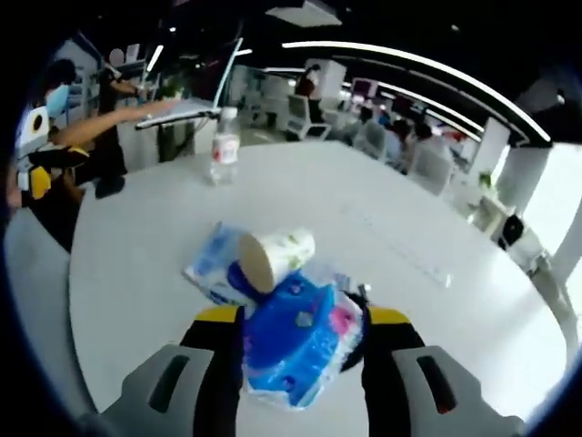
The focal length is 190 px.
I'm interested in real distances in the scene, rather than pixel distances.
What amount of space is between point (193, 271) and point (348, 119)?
3551 millimetres

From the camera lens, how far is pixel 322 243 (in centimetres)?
33.7

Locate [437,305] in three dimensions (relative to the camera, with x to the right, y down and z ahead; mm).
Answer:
(252, 153, 262)

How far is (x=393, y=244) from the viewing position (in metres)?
0.38

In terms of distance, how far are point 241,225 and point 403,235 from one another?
360mm

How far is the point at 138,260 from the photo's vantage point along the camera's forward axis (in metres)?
0.21

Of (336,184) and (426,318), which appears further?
(336,184)

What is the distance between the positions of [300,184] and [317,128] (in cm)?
203.0

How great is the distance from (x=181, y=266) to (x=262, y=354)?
17.0 cm

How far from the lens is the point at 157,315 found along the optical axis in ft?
0.55

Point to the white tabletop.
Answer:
(136,274)

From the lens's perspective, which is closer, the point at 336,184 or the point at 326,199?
the point at 326,199

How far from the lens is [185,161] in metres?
0.49

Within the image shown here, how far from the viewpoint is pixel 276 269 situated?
19.3cm

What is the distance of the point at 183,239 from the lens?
0.27 meters

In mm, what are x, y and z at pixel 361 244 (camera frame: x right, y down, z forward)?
(118, 44, 357)

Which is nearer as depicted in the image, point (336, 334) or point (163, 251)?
point (336, 334)

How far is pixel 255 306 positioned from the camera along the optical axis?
0.21 m
